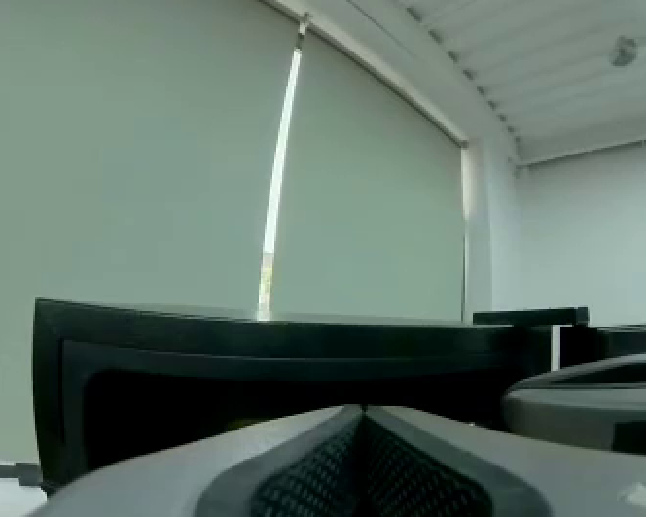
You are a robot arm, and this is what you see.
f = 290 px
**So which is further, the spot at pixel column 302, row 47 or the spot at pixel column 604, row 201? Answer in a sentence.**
The spot at pixel column 604, row 201 is more distant.

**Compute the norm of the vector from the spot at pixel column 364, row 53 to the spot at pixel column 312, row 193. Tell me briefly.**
3.4 feet

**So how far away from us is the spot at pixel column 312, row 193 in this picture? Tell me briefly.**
Close to 4.4 feet.

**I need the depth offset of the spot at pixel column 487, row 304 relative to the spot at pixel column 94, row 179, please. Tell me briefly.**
Roughly 4.1 feet farther from the camera.

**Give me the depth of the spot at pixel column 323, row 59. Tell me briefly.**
Estimated at 4.8 feet.

